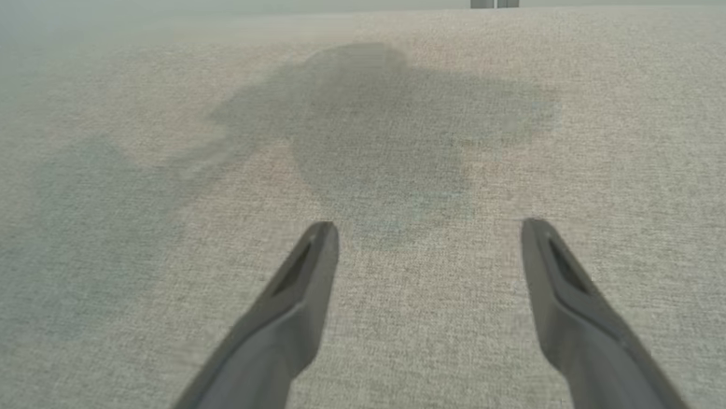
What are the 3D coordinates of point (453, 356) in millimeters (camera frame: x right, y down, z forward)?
(34, 56, 168)

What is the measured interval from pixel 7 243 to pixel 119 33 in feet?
1.00

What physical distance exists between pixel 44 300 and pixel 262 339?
200mm

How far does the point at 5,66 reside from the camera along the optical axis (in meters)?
0.47

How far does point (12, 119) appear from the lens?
363 millimetres

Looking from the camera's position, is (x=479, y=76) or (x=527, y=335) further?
(x=479, y=76)

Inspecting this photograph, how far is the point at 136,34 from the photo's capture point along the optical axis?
47.7cm

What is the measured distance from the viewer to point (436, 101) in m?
0.28

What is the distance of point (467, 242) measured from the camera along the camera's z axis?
7.86 inches

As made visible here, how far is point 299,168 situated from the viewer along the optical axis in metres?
0.26

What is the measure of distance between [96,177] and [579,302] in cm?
28.6

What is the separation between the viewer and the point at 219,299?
0.21 m

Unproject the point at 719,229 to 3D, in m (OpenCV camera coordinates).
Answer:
(0.151, 0.011, 0.180)

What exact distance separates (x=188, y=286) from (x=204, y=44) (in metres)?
0.28

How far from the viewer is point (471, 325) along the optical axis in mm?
173

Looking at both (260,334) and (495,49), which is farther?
(495,49)

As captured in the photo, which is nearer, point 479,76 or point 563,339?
point 563,339

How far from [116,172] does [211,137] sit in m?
0.06

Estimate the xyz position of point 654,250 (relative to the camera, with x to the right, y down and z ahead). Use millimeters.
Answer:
(120, 19, 179)

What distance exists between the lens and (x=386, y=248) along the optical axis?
0.21m

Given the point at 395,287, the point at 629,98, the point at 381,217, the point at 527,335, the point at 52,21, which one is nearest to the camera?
the point at 527,335

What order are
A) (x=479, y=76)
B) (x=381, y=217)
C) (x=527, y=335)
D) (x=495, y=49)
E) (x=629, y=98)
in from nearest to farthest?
1. (x=527, y=335)
2. (x=381, y=217)
3. (x=629, y=98)
4. (x=479, y=76)
5. (x=495, y=49)

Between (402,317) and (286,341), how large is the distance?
10.7 centimetres
